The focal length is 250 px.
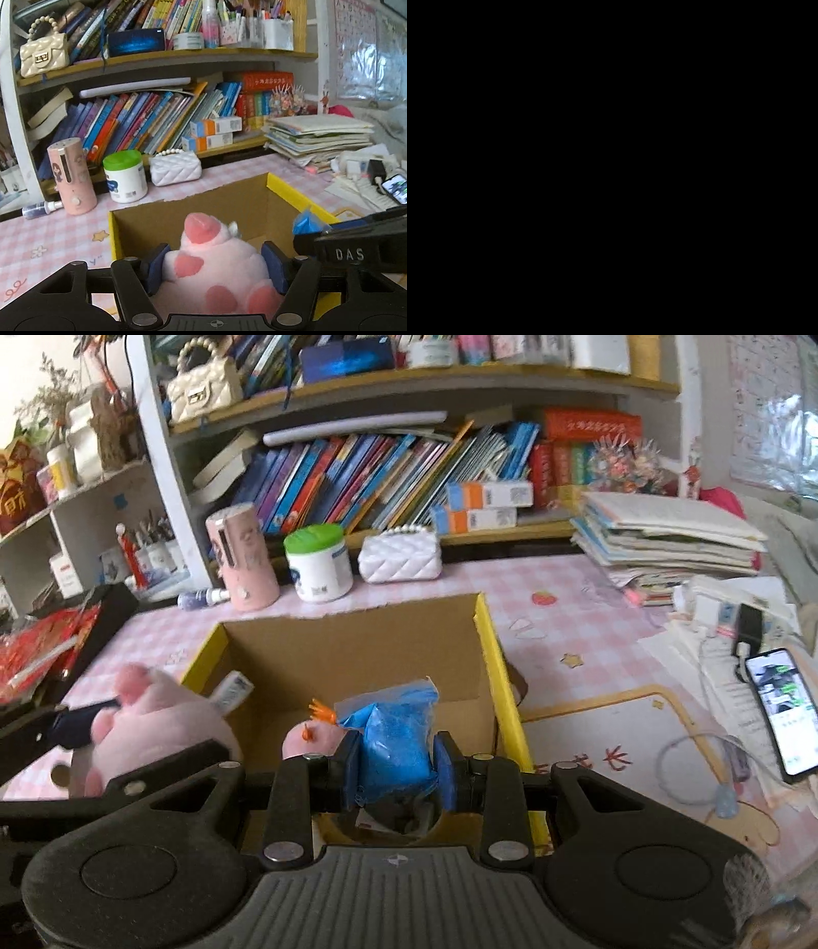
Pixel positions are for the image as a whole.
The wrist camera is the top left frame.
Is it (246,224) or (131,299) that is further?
(246,224)

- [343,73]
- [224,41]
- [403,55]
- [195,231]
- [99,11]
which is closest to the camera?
[195,231]

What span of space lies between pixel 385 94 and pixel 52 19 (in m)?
2.030

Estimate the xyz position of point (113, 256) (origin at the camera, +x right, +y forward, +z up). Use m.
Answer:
(-0.090, 0.221, -0.087)

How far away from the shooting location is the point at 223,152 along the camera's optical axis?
0.744m

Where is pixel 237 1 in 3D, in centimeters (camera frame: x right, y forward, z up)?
(9.0, 60.9, 48.6)

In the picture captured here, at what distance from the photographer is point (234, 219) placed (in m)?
0.373

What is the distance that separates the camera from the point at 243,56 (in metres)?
0.703

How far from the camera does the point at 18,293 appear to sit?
11.46 inches

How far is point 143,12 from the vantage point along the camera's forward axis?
583 mm

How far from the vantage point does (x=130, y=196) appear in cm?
54.5

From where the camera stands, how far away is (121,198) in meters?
0.546

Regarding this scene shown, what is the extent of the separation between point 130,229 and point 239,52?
56.8 centimetres

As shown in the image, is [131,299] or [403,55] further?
[403,55]

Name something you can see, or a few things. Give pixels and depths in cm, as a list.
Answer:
- pink plush toy (213, 270): 10.8 cm
- green lid (122, 160): 53.1 cm
- white quilted purse (175, 168): 60.0 cm
- bookshelf (164, 58): 61.6 cm
- open cardboard box (138, 224): 31.6 cm
- pink cylinder (71, 177): 48.6 cm

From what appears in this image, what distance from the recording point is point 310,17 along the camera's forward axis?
74.1 cm

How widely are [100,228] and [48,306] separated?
1.476ft

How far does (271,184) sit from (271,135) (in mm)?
398
